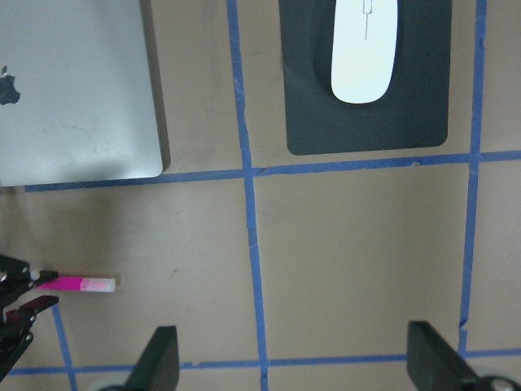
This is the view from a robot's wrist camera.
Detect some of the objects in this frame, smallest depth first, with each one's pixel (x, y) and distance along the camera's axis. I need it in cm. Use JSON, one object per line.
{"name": "white computer mouse", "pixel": [364, 50], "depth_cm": 35.1}
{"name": "black mouse pad", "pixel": [413, 112], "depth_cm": 38.5}
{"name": "silver laptop", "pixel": [80, 99], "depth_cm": 38.9}

